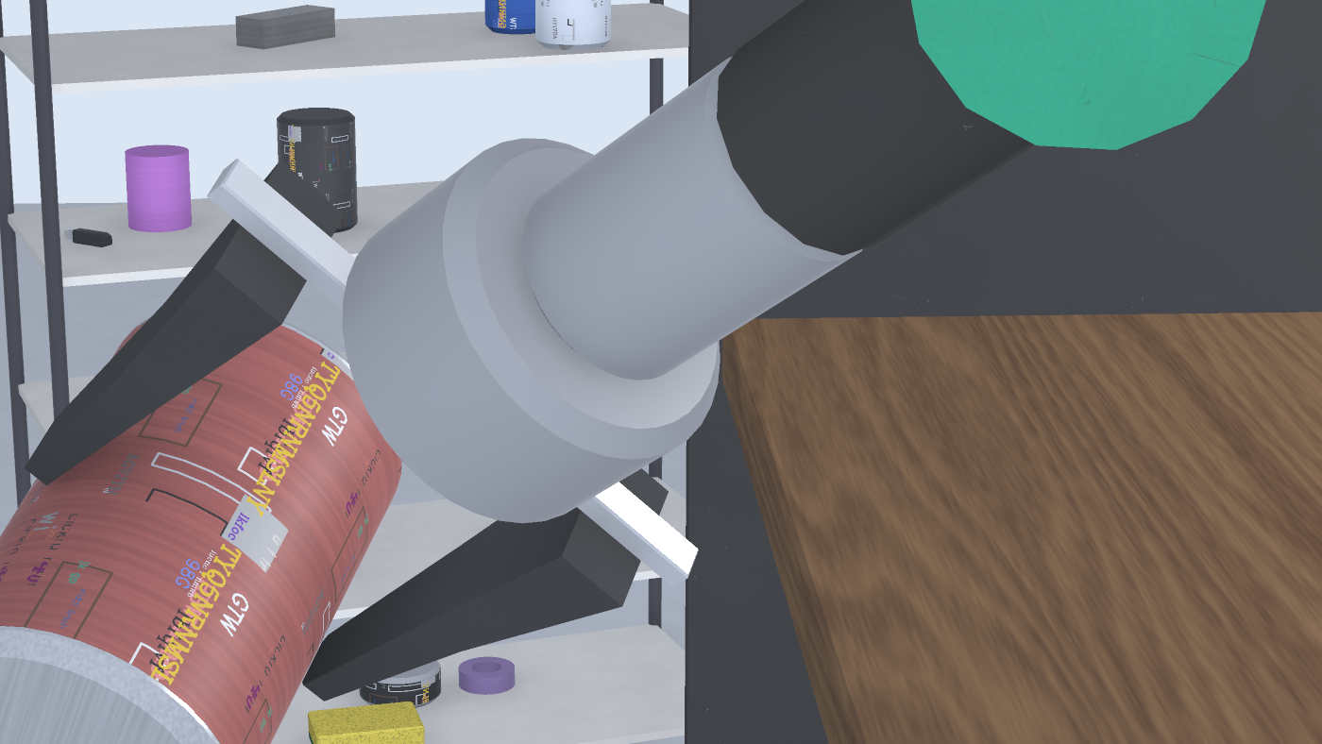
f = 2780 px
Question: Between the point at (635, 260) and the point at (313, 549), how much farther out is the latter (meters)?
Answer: The gap is 0.123 m.

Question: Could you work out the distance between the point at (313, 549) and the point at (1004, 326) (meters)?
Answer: Looks like 0.613 m.

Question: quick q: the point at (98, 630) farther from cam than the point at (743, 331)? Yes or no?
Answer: no

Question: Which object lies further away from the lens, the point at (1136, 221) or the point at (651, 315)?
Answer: That's the point at (1136, 221).

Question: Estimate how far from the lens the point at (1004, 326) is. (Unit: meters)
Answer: About 1.184 m from the camera.

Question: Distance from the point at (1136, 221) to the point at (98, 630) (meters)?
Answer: Roughly 0.769 m in a straight line.

